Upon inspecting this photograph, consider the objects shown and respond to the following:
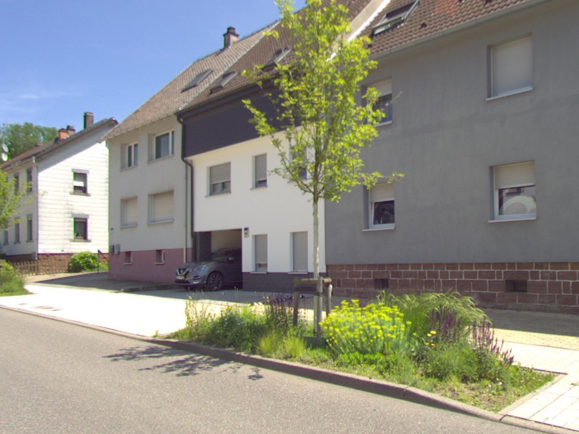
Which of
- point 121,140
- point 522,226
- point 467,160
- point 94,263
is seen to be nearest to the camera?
point 522,226

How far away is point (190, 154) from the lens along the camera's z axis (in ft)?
65.6

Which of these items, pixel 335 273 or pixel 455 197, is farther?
pixel 335 273

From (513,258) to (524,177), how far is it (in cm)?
184

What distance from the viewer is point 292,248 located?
53.4 feet

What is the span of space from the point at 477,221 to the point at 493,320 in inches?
224

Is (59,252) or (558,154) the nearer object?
(558,154)

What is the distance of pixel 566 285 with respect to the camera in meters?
10.2

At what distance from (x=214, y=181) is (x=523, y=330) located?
44.9 ft

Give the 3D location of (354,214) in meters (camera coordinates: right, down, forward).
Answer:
(1.90, -0.07, 14.30)

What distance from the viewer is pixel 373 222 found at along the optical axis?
14.2m

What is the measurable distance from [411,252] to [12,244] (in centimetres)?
3256

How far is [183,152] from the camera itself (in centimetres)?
2126

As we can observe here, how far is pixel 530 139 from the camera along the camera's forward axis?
10.8 m

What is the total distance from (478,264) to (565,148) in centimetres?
315

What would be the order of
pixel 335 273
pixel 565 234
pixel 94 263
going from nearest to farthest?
pixel 565 234 < pixel 335 273 < pixel 94 263

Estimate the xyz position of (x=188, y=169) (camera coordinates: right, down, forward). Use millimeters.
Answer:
(-4057, -1862, 20740)

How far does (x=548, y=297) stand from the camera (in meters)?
10.4

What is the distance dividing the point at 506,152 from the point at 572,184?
5.33ft

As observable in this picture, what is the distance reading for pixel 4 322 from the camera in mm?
11300

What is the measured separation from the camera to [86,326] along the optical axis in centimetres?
1037

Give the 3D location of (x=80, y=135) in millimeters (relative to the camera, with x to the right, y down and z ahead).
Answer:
(-13954, -5261, 34995)

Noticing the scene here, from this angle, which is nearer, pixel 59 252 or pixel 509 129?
pixel 509 129
